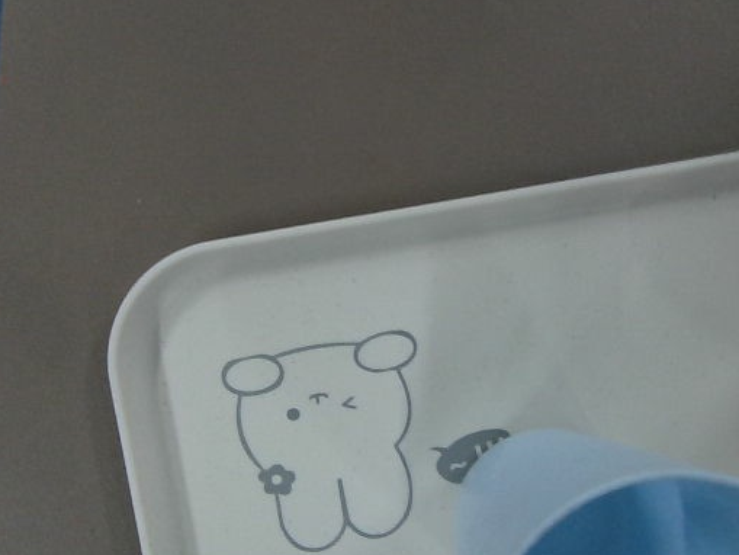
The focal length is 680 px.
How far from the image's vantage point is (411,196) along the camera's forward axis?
20.8cm

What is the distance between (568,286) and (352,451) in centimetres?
8.3

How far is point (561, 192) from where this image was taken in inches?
7.95

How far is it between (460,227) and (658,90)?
2.98 inches

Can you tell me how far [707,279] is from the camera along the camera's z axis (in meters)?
0.210

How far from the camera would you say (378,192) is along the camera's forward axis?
0.207 m

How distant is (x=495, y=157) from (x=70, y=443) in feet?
0.511

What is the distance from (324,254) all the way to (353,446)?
5.9 cm

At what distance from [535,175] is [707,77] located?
63mm

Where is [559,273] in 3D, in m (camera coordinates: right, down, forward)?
(0.059, -0.001, 0.208)

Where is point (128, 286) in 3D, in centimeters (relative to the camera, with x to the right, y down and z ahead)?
(-7.3, 0.3, 20.3)

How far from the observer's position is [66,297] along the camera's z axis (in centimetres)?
20.2

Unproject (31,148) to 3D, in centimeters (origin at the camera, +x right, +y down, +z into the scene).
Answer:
(-10.1, -3.8, 20.2)

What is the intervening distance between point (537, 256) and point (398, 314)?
0.046 m

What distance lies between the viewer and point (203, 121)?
0.671 ft

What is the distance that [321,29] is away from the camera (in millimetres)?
207

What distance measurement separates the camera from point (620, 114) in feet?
0.692

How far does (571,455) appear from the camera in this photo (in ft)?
0.665
